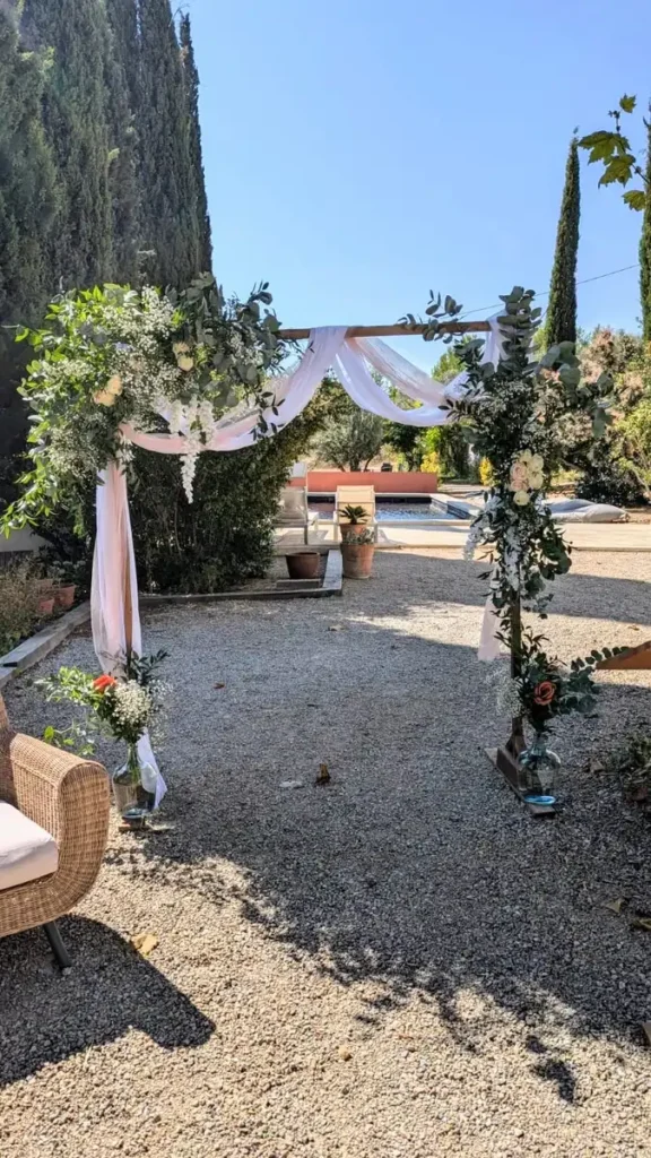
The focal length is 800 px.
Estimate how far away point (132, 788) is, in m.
3.520
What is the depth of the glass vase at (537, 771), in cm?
356.1
